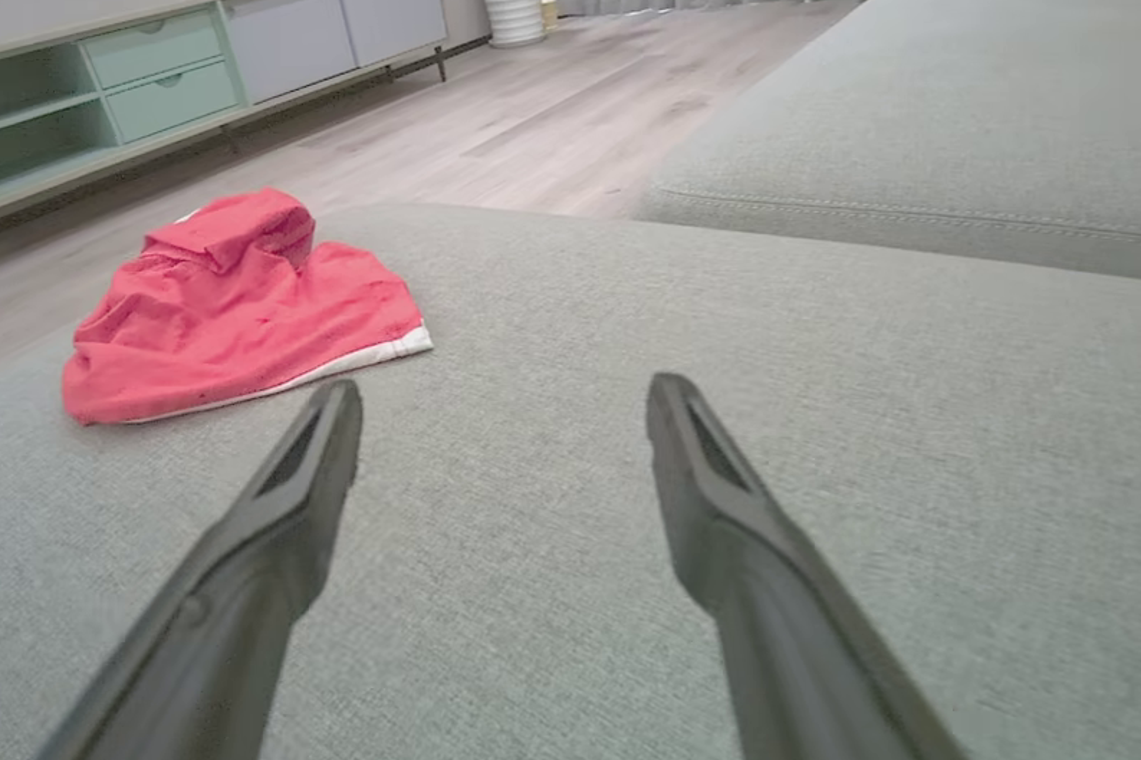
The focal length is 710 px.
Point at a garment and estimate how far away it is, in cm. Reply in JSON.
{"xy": [246, 312], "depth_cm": 40.9}
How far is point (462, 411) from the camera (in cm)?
29.7
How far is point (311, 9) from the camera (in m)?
2.426
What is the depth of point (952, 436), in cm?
23.3
